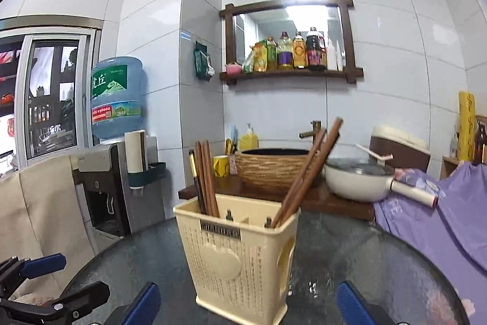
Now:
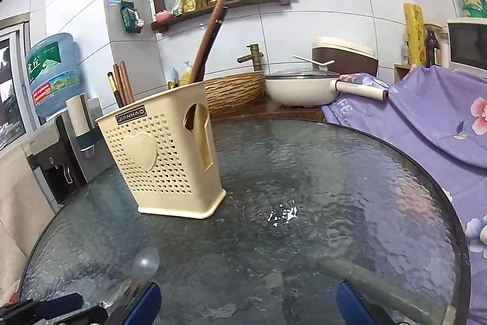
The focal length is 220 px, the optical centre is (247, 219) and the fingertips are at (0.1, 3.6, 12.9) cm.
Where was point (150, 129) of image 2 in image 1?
[240, 252]
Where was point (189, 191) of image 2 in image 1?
[260, 311]
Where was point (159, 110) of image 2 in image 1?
[256, 243]
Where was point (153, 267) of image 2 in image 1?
out of view
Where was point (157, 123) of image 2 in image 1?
[249, 251]
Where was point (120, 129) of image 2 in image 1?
[203, 234]
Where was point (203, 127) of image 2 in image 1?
[288, 258]
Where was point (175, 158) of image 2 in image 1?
[258, 285]
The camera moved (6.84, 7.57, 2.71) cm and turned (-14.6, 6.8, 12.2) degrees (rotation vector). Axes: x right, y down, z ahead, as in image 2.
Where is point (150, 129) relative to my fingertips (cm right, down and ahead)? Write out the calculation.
Match in image 1: (240, 252)
Lens distortion: too large to triangulate
Depth: about 20.1 cm
Right of the camera: about -10.2 cm
Down from the camera: about -9.5 cm
Offset = (right, down, depth) - fingertips = (-10.2, -9.5, 20.1) - (0.1, 3.6, 12.9) = (-10.3, -13.1, 7.2) cm
Between the fingers? no
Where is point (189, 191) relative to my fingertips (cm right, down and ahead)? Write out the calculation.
Match in image 1: (260, 311)
Lens distortion: too large to triangulate
Depth: about 24.9 cm
Right of the camera: about -6.8 cm
Down from the camera: about -3.2 cm
Offset = (right, down, depth) - fingertips = (-6.8, -3.2, 24.9) - (0.1, 3.6, 12.9) = (-6.9, -6.8, 12.0) cm
Between the fingers? no
